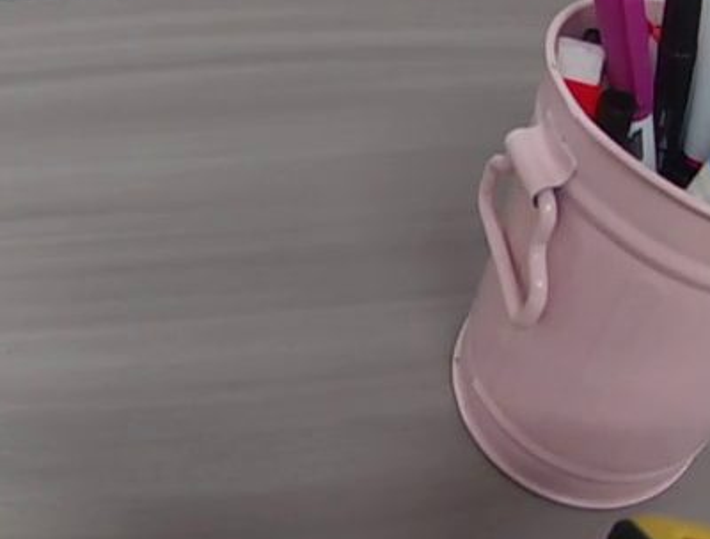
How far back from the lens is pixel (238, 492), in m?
0.202
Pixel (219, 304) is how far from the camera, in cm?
24.6
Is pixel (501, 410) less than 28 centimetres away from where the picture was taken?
Yes.
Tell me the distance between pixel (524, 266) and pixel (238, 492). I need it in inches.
3.9
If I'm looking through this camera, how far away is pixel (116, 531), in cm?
18.9
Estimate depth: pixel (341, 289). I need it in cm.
25.6
